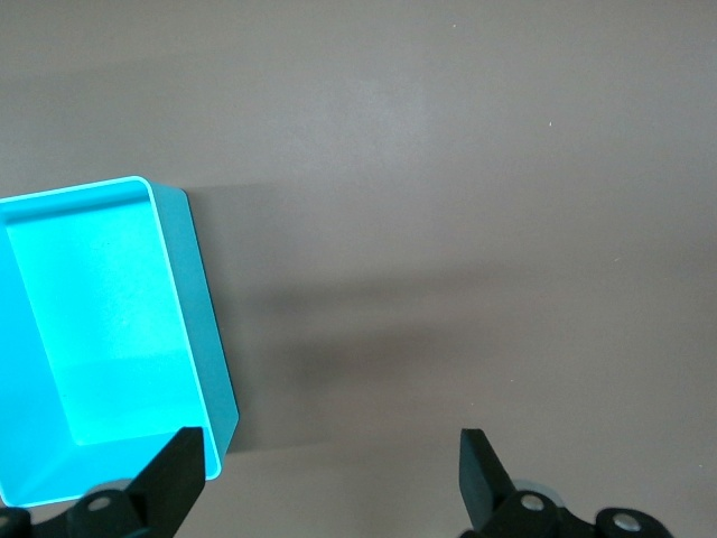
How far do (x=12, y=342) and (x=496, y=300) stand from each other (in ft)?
1.85

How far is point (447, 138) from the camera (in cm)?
48.9

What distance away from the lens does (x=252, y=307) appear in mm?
527

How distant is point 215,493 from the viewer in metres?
0.58

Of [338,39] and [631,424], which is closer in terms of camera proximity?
[338,39]

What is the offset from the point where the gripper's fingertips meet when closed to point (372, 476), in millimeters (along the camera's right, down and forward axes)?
(24, 205, 406)

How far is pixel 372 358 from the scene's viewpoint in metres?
0.54

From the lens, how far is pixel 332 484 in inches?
22.54

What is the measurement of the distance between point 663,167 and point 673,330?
0.652 feet

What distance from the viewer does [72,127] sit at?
48.8cm

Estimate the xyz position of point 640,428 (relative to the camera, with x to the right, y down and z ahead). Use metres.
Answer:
(0.360, 0.200, 0.556)

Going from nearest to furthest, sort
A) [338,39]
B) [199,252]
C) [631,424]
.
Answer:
1. [338,39]
2. [199,252]
3. [631,424]

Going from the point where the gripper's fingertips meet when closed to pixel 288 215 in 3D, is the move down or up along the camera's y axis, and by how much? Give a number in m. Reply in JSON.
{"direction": "up", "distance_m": 0.130}

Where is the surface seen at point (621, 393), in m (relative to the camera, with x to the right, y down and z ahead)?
(0.330, 0.153, 0.547)

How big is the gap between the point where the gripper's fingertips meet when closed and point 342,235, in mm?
363

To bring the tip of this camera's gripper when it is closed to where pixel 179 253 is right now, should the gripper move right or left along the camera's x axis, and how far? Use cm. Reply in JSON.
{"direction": "left", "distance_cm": 17.4}

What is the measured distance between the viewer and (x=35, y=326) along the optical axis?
526mm

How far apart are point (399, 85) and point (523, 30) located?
0.15 meters

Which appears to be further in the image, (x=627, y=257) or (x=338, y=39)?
(x=627, y=257)

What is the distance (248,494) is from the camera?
576 millimetres

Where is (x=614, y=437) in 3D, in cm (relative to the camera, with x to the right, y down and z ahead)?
(32.8, 21.3, 55.9)

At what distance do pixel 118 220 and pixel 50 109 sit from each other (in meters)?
0.14

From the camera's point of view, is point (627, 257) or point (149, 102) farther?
point (627, 257)

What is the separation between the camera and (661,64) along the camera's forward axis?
0.47 metres

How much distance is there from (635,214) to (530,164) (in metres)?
0.14

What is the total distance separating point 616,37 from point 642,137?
11.2 centimetres

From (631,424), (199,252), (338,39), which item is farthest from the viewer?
(631,424)
